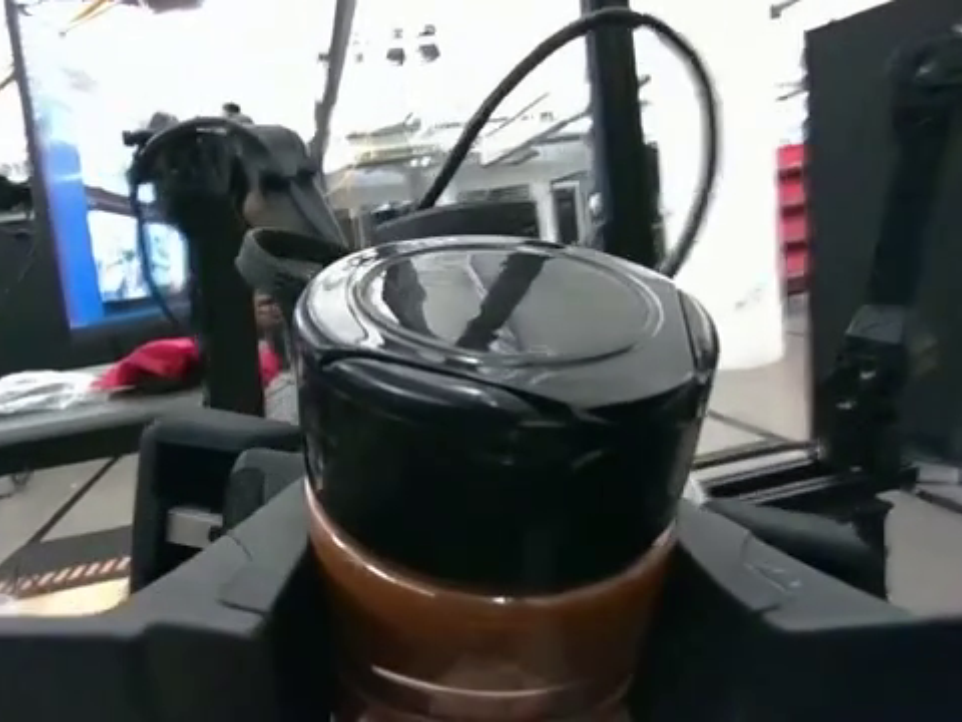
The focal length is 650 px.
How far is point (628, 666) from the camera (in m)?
0.078
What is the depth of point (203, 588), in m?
0.063
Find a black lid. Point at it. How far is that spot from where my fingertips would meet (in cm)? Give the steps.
Where the fingertips would meet: at (468, 480), depth ≈ 11.0 cm
Black lid: at (508, 353), depth ≈ 6.9 cm
Forward = object depth - fingertip depth = 6.9 - 11.0 = -4.1 cm
Right of the fingertips ≈ 0.0 cm
Down from the fingertips ≈ -2.0 cm
Distance = √(forward² + right² + down²) = √((-4.1)² + 0.0² + (-2.0)²) = 4.6 cm
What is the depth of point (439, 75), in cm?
382.8
